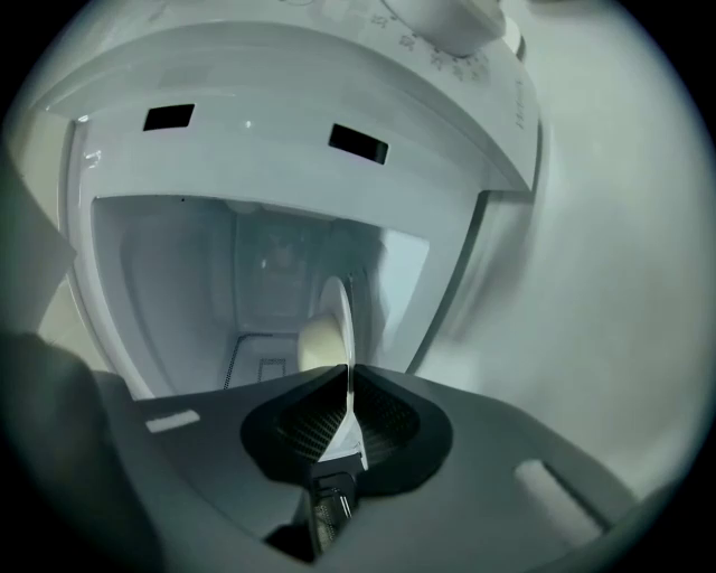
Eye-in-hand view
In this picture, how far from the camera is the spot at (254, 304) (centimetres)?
It's about 33 cm away.

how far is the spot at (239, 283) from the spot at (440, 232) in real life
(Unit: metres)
The distance is about 0.35 m.

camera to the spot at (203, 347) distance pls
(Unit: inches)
It's about 8 in away.

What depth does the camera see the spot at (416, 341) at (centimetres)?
Looks like 12 cm.

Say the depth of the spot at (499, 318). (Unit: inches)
Around 4 in.

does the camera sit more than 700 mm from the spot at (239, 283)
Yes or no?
no

